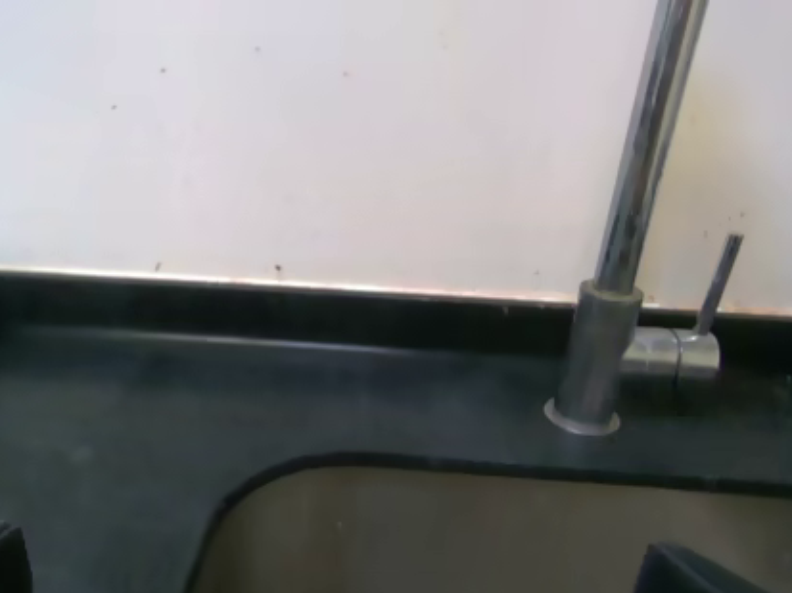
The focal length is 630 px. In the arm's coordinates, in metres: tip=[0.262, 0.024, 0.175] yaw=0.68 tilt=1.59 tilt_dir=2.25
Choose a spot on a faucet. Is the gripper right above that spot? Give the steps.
Faucet: pixel (616, 348)
Going straight down, the gripper lands: below the image
Offset right in the image ≈ 0.163 m
Offset up in the image ≈ 0.265 m
Image right, in the arm's axes = (cos(yaw), sin(yaw)) = (cos(0.68), sin(0.68)) = (0.778, 0.629)
Image up, in the arm's axes = (-sin(yaw), cos(yaw)) = (-0.629, 0.778)
Move = offset right * image right + offset up * image up = 0.163 * (0.778, 0.629) + 0.265 * (-0.629, 0.778) = (-0.040, 0.309) m
New position = tip + move = (0.262, 0.024) + (-0.040, 0.309) = (0.222, 0.333) m
Length of the move = sqrt((-0.040)^2 + 0.309^2) = 0.312 m
Lined up (within 0.02 m)? 0.312 >= 0.02, so no
